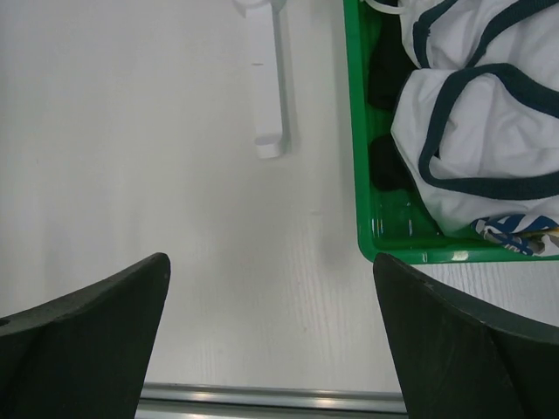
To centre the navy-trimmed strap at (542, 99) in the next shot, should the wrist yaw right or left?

Right

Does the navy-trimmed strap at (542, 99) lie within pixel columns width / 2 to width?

Yes

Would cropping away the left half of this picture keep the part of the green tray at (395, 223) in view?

Yes

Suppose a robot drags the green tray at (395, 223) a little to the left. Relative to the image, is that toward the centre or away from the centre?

Toward the centre

